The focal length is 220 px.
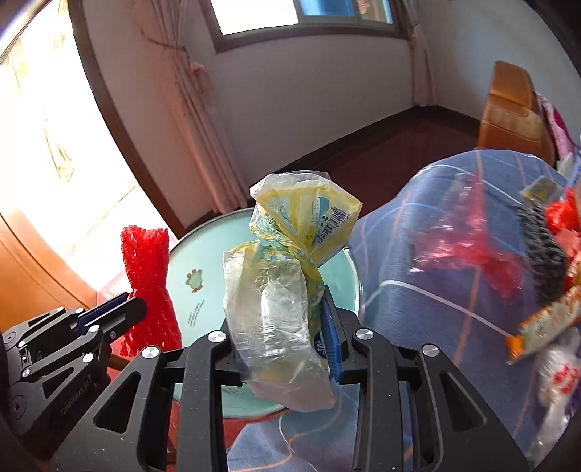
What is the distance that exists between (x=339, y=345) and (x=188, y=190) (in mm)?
1093

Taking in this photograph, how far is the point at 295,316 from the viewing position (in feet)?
0.28

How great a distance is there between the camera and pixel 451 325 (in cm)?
11.3

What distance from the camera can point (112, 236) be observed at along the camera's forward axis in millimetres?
1577

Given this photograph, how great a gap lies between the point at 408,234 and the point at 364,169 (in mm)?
1320

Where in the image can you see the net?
(147, 269)

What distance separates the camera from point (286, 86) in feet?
3.35

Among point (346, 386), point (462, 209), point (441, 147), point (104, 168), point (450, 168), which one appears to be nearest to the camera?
point (346, 386)

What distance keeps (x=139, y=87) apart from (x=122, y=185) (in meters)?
1.94

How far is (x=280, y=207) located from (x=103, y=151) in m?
2.52

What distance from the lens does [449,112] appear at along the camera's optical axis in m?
1.67

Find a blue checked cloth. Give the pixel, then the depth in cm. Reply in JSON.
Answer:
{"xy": [418, 236], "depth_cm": 16.8}

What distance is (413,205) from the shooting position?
0.20m

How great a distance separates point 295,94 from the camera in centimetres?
107.8

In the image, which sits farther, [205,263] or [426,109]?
[426,109]

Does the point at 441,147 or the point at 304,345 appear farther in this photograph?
the point at 441,147

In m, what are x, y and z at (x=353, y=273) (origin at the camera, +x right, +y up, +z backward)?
(0.054, -0.029, -0.176)

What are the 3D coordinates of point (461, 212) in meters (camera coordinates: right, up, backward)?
(0.170, 0.025, -0.169)

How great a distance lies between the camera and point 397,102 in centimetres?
162.1
